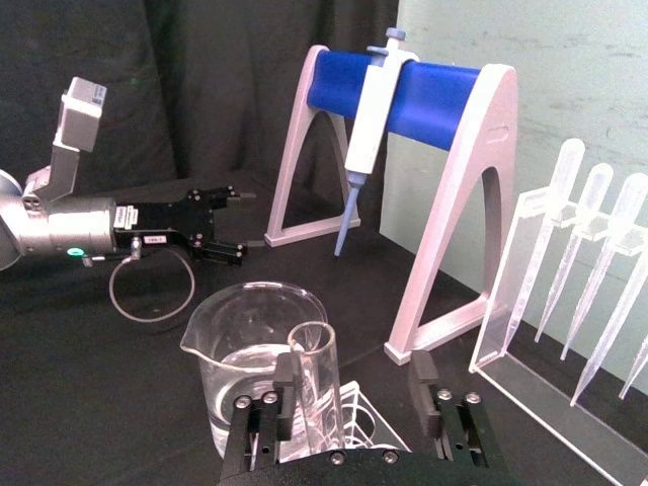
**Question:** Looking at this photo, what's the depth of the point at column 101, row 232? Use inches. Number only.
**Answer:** 15.0

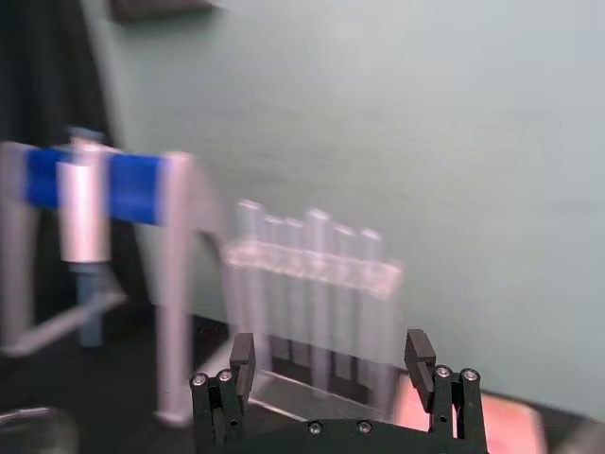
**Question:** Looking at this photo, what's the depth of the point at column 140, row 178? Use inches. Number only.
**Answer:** 15.2

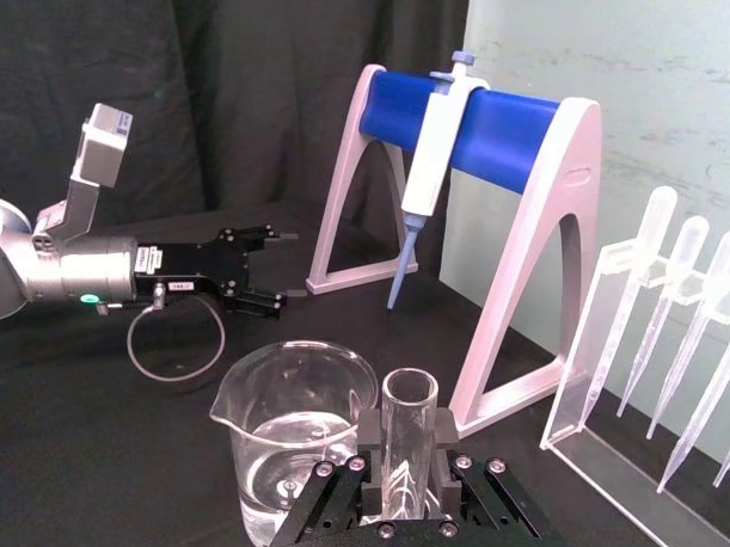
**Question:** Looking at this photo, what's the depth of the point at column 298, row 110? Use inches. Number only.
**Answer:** 33.2

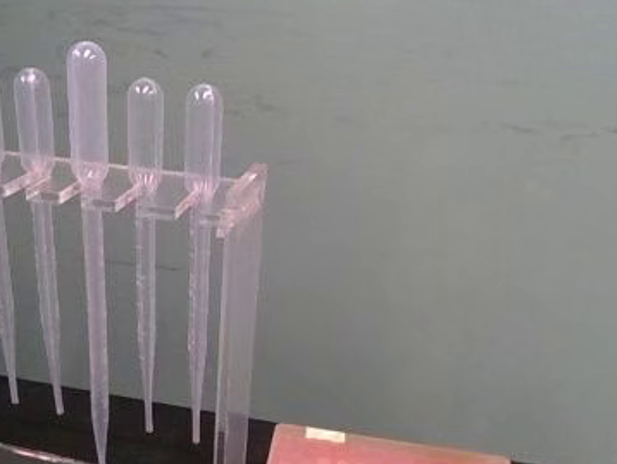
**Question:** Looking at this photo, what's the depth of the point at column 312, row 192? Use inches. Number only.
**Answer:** 26.4

